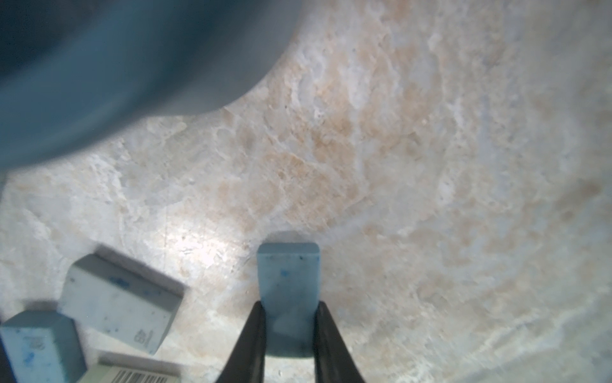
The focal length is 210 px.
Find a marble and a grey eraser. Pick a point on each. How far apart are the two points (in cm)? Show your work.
Marble: pixel (417, 144), depth ≈ 8.3 cm
Grey eraser: pixel (115, 302), depth ≈ 8.9 cm
Offset in the image plane ≈ 13.5 cm
Depth offset = 8.9 − 8.3 = 0.6 cm
Total distance = √(offset in the image plane² + depth offset²) = √(13.5² + 0.6²) = 13.5 cm
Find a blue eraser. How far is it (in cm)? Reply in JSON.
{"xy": [39, 335], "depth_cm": 9.4}
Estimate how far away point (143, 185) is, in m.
0.088
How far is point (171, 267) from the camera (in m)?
0.096
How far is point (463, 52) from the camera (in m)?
0.075
